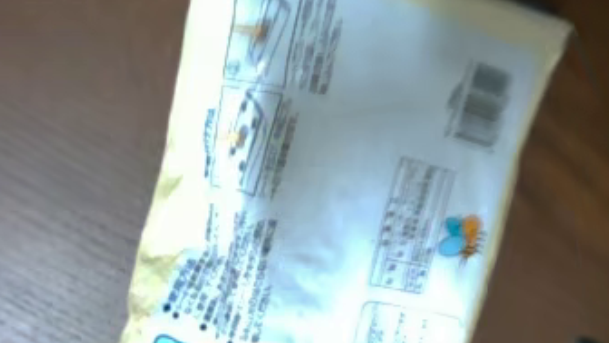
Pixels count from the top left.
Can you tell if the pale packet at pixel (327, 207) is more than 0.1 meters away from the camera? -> Yes.
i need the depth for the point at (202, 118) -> 19.5 centimeters from the camera.
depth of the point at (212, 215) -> 19.2 centimeters from the camera.
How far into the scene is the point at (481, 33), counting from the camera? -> The camera is 20.9 centimeters from the point at (481, 33).
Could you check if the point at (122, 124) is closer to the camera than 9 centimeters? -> No.
